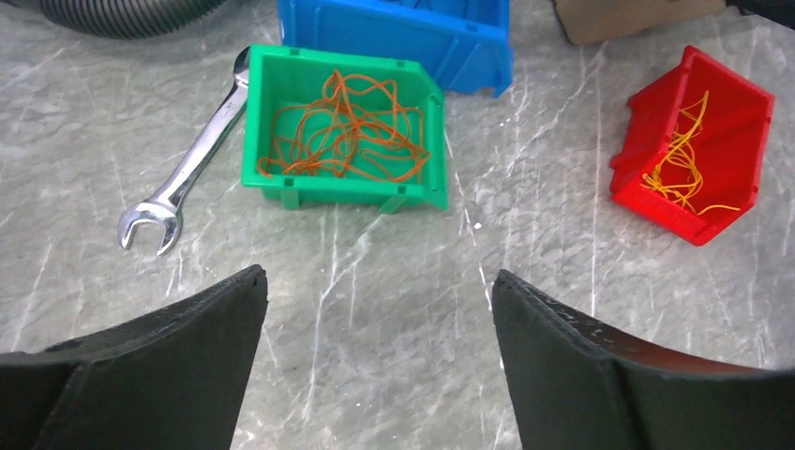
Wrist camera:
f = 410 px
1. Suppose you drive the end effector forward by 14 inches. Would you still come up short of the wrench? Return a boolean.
False
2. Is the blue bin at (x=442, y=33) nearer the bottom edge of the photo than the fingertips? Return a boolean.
False.
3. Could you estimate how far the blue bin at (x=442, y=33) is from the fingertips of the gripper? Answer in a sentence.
From the fingertips, the distance to the blue bin comes to 10.4 inches.
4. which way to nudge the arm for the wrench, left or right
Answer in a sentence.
To grasp the wrench, the jaws have to slide left.
